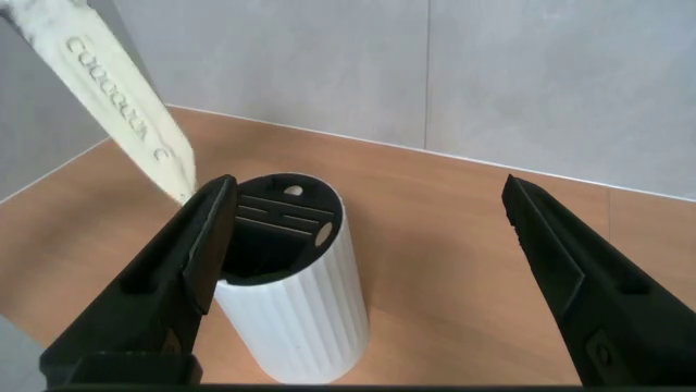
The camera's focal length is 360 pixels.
Query: Which one is less deep in the scene, point x=656, y=47 or point x=620, y=211?
Result: point x=656, y=47
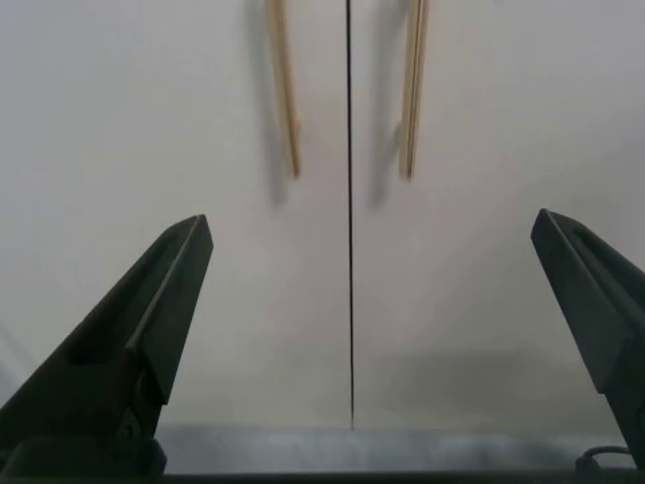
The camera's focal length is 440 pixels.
Query: Which one is less deep in the scene, point x=20, y=342 or point x=425, y=121?
Result: point x=425, y=121
